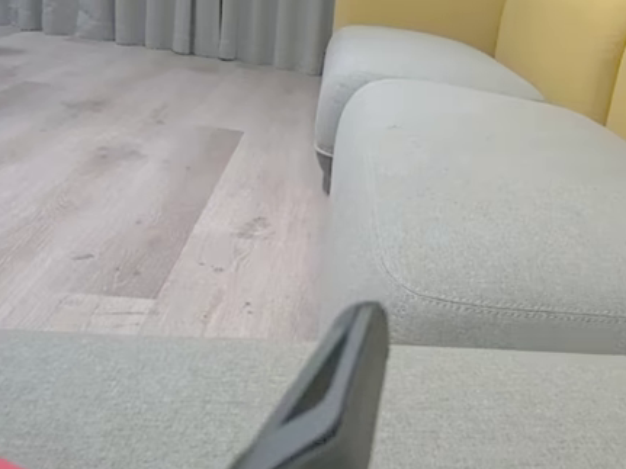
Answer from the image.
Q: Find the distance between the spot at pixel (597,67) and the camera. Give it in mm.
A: It's 1602 mm away.
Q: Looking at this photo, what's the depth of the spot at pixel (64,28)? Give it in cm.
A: It's 359.0 cm away.
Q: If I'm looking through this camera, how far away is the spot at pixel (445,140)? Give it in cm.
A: Approximately 99.1 cm.
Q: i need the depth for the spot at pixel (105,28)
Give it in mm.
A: The depth is 3585 mm.
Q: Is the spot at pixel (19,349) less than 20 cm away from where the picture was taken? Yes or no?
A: No.
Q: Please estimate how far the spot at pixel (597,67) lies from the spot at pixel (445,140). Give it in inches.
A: approx 32.4 in
